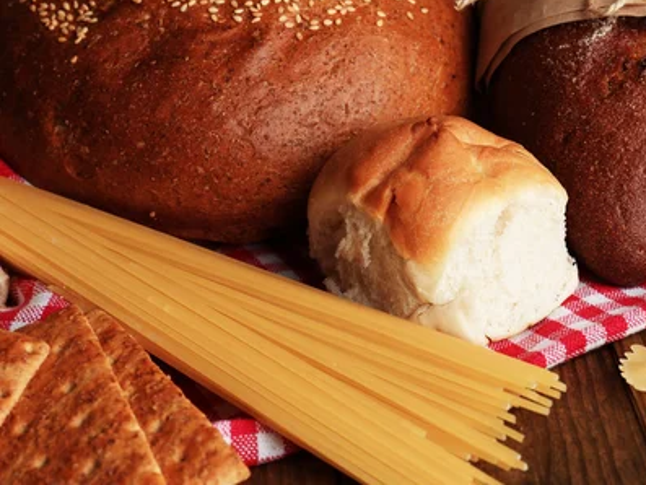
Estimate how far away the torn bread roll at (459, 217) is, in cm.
49.4
